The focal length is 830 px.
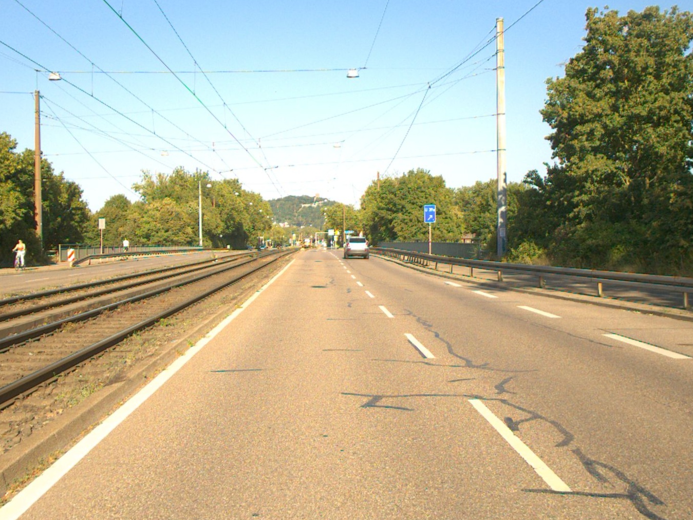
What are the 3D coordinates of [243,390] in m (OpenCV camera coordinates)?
(-1.07, 1.29, 8.66)

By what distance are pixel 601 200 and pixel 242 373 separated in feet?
89.2

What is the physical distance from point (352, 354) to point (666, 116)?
1096 inches

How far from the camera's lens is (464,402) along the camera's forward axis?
8005 millimetres

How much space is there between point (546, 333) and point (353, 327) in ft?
11.1

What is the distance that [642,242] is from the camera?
92.9ft

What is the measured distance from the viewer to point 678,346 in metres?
12.4

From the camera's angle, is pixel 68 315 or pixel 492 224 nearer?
pixel 68 315

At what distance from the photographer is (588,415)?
7.40 meters

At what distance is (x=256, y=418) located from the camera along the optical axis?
7145 mm

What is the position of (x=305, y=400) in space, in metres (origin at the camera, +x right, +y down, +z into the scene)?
(-0.39, 1.30, 8.05)

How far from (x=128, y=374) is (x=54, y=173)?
70369 mm

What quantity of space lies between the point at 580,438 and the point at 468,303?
1398 centimetres

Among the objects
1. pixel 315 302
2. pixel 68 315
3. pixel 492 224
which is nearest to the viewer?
pixel 68 315

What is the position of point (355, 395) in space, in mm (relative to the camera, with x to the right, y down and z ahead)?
(86, 1288, 8320)

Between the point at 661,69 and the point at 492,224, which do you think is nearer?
the point at 661,69

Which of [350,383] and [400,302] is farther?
[400,302]

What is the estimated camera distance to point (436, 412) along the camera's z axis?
750 cm

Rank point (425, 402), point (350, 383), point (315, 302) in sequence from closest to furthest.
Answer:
1. point (425, 402)
2. point (350, 383)
3. point (315, 302)

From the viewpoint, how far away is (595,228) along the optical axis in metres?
31.7

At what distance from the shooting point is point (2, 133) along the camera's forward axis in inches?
2361

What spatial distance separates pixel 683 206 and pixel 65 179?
197ft

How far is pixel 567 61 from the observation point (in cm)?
3454
